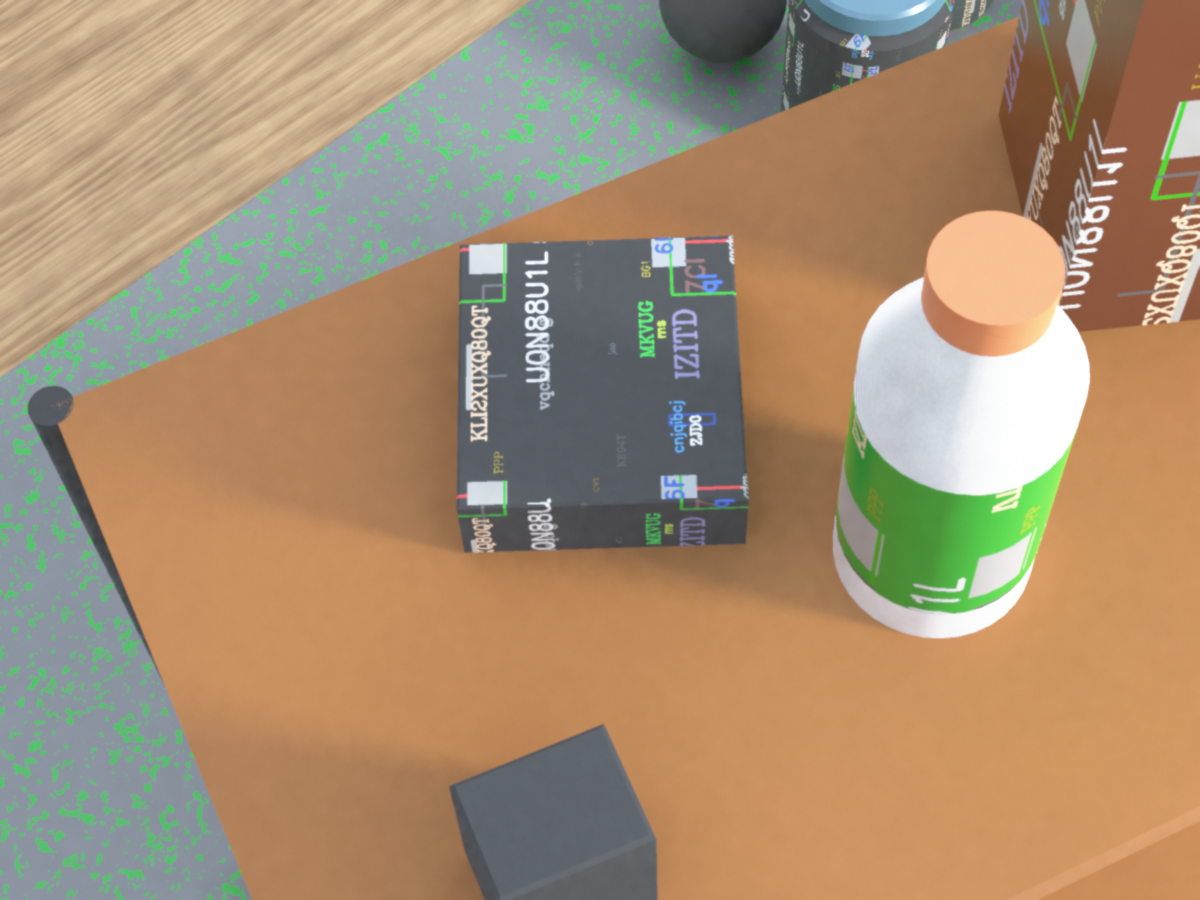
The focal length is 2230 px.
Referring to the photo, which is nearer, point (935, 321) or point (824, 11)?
point (935, 321)

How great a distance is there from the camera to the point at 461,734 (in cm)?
58.4

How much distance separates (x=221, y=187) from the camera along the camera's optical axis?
2.029m

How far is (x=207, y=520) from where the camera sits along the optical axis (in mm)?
617

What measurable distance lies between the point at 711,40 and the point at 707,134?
0.161ft

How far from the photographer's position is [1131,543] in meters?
0.606

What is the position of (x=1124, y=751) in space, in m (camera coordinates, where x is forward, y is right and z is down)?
(0.577, 0.135, 0.078)

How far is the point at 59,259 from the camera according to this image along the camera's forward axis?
1996mm

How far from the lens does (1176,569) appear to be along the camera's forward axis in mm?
601

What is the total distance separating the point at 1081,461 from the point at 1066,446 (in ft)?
0.312

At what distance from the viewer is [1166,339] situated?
637 mm

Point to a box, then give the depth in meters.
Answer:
(599, 395), 0.601 meters

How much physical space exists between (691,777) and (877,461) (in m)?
0.102

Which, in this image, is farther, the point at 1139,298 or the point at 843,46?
the point at 843,46

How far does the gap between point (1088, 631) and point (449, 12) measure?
1620 mm

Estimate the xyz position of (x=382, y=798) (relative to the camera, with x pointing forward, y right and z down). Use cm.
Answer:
(57.6, -5.6, 9.0)

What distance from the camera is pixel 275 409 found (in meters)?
0.634

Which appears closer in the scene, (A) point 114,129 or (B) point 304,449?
(B) point 304,449
